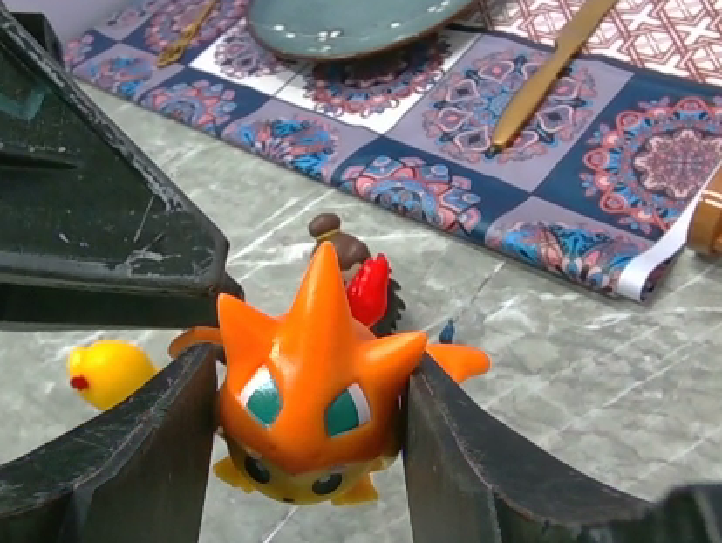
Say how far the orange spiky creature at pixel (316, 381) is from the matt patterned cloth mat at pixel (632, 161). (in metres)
0.321 m
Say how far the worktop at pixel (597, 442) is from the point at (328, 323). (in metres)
0.214 m
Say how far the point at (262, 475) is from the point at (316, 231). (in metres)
0.223 m
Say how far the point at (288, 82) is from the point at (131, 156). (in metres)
0.415 m
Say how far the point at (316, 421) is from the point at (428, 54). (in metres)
0.428 m
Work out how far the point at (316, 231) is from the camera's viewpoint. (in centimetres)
34.2 cm
